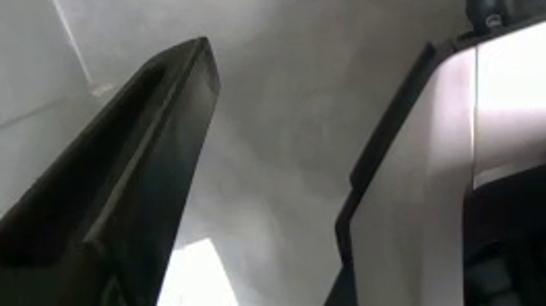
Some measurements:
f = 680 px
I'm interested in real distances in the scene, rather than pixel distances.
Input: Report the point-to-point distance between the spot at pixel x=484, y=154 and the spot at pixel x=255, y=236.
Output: 36.6 cm
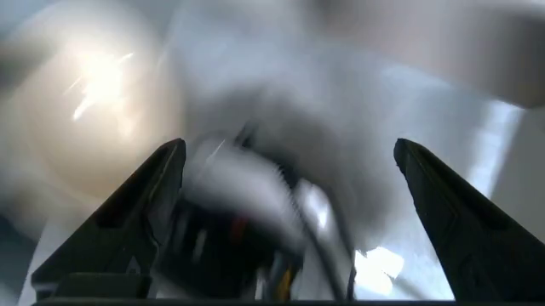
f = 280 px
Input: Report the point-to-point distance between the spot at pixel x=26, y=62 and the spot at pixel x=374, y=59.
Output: 70.3 cm
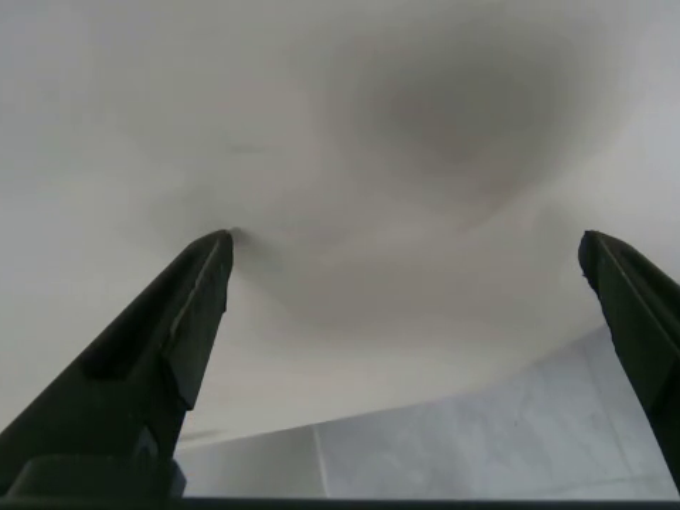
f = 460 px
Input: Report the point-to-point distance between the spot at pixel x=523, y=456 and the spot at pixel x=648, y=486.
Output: 16.3 cm
